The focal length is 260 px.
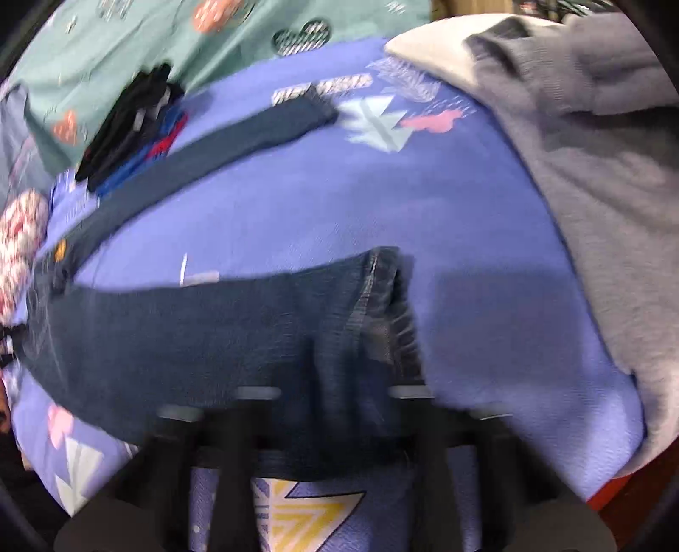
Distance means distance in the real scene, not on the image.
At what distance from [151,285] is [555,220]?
387 millimetres

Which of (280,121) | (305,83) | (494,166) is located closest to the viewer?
(494,166)

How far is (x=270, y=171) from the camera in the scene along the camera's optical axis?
0.903 ft

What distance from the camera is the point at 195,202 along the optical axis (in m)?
0.27

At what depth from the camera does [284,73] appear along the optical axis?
41.3 centimetres

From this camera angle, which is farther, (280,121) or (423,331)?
(280,121)

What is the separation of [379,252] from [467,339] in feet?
0.27

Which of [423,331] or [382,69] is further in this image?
[382,69]

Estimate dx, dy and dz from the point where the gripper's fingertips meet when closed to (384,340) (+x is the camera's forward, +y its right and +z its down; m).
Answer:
(0.013, 0.026, -0.001)

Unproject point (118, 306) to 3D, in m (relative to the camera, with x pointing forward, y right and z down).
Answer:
(0.203, -0.230, 0.030)

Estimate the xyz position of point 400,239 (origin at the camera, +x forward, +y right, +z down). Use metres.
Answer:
(0.189, 0.048, -0.029)

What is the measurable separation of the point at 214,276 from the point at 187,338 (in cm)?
5.9

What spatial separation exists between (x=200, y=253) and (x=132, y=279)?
0.342 ft

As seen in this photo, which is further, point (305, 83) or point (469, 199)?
point (305, 83)

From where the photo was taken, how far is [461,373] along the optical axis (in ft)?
0.42

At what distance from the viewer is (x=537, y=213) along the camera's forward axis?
0.587ft

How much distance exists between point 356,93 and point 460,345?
16.34 inches

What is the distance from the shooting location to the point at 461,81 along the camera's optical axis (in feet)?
0.83

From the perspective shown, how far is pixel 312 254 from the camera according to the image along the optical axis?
19.7 centimetres

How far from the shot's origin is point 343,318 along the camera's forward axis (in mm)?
154

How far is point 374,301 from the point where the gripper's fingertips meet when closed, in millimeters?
43

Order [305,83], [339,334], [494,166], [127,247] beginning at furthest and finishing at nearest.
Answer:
[305,83] → [127,247] → [494,166] → [339,334]

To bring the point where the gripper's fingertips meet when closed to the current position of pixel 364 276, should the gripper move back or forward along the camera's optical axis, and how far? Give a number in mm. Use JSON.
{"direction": "forward", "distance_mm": 43}

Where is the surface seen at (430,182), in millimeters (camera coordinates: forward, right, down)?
(222, 88, -89)

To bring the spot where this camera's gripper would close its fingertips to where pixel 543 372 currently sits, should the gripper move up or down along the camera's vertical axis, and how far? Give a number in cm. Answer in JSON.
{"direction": "down", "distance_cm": 2.1}

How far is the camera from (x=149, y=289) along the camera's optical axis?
0.685 ft

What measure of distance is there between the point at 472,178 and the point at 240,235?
8.93 inches
